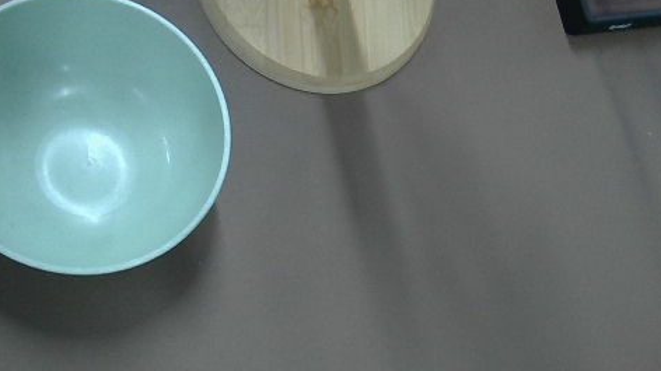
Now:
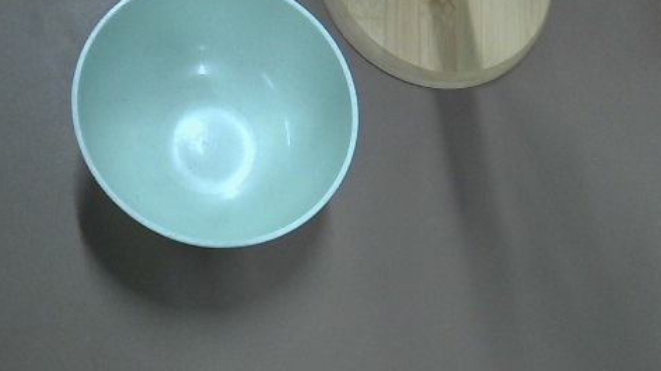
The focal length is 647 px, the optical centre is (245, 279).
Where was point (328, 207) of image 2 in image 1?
[212, 222]
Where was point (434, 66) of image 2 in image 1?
[319, 72]
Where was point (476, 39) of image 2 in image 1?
[361, 42]
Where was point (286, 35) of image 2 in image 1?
[155, 50]
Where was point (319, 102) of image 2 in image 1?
[195, 117]
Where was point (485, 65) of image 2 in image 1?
[371, 67]
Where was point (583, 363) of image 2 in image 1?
[485, 361]
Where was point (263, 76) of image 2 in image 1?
[139, 92]
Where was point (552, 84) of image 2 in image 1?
[441, 83]
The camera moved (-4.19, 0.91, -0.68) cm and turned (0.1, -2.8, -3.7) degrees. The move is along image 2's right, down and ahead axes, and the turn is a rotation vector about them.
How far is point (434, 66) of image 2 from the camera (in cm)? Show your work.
Match in image 1: (319, 72)
Lens distortion: small
Corrected for the turn = (319, 72) rotated by (-0.1, 2.8, 3.7) degrees = (364, 78)
Shift in x = 364 - 434 = -70 px
Pixels from centre = 364 - 245 = 119 px
Depth = (focal length · move right - pixels from centre · move ahead) / shift = (647 · (-4.19) - 119 · (-0.68)) / (-70) = (-2710.93 - (-80.92)) / (-70) = -2630.01 / (-70) = 37.6 cm
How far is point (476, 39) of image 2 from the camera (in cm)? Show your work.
Match in image 1: (361, 42)
Lens distortion: small
Corrected for the turn = (361, 42) rotated by (-0.1, 2.8, 3.7) degrees = (409, 50)
Shift in x = 409 - 476 = -67 px
Pixels from centre = 409 - 245 = 164 px
Depth = (focal length · move right - pixels from centre · move ahead) / shift = (647 · (-4.19) - 164 · (-0.68)) / (-67) = (-2710.93 - (-111.52)) / (-67) = -2599.41 / (-67) = 38.8 cm
